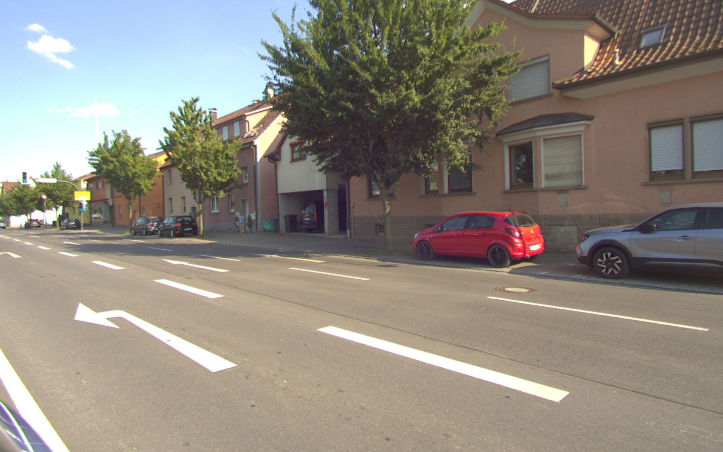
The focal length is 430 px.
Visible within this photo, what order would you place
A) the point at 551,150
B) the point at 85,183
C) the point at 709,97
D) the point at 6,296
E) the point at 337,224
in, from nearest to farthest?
1. the point at 6,296
2. the point at 709,97
3. the point at 551,150
4. the point at 337,224
5. the point at 85,183

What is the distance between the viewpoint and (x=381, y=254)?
15375 millimetres

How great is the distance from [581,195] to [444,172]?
198 inches

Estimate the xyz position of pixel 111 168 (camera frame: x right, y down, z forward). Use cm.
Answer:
(-2112, -477, 3563)

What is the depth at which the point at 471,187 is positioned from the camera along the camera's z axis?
53.1 feet

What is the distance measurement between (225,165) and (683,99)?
2238 centimetres

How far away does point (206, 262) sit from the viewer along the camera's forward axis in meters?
14.9

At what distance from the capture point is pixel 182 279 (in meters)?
10.8

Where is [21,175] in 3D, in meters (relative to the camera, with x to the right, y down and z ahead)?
(-37.10, -5.31, 45.80)

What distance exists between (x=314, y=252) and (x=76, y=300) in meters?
10.5

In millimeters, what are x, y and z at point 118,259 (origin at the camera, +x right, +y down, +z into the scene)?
(-9502, 1269, 16537)

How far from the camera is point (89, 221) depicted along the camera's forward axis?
66294 millimetres

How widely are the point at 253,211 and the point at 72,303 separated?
21.3 meters

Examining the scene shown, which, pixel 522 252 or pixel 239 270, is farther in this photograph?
pixel 239 270

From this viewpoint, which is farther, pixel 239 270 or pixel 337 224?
pixel 337 224

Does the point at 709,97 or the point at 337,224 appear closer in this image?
the point at 709,97

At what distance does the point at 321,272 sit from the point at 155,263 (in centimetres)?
678

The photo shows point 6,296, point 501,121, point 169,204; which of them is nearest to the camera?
point 6,296

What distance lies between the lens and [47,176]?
57.8 m

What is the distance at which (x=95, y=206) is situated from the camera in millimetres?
61246

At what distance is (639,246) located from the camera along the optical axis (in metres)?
8.86

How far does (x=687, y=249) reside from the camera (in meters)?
8.25

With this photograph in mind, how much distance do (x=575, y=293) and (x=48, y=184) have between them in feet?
185
